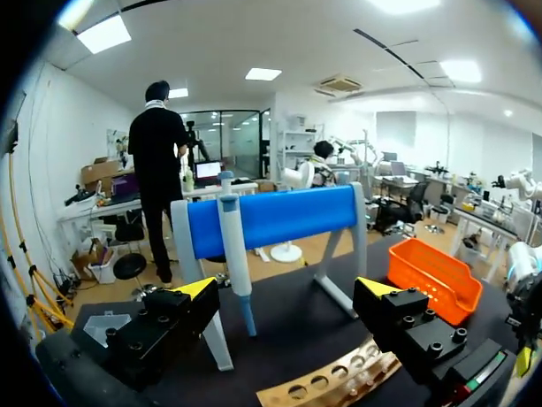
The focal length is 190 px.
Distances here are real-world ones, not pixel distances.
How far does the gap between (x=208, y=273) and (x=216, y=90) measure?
13.945ft

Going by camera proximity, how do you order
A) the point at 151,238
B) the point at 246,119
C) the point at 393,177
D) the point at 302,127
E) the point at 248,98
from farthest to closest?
1. the point at 246,119
2. the point at 248,98
3. the point at 302,127
4. the point at 393,177
5. the point at 151,238

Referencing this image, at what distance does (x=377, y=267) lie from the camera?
471 mm

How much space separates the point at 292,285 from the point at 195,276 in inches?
11.91

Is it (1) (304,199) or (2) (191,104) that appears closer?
(1) (304,199)

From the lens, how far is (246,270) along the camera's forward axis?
207 millimetres

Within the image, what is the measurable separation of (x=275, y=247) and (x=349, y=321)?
1.73 metres

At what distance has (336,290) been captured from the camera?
0.39m

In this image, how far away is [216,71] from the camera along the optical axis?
2.79 metres

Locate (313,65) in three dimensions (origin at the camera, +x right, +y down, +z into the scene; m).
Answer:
(0.682, -2.433, 2.564)

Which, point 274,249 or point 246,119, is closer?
point 274,249

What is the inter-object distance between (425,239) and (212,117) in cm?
595.5

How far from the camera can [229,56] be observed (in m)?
2.24

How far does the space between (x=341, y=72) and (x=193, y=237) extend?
3791mm

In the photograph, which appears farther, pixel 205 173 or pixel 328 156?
pixel 328 156

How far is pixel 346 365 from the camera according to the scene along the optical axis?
15.8 cm

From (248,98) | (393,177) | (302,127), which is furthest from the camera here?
(248,98)

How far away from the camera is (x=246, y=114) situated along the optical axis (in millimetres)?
5439

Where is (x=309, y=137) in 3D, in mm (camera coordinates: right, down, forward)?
(1015, -1770, 4730)

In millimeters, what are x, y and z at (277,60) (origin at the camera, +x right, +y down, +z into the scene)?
(52, -2409, 2489)

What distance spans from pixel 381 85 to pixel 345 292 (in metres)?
4.24

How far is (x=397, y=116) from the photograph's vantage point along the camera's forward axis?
422.8 cm

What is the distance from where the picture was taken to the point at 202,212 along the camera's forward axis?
0.22m
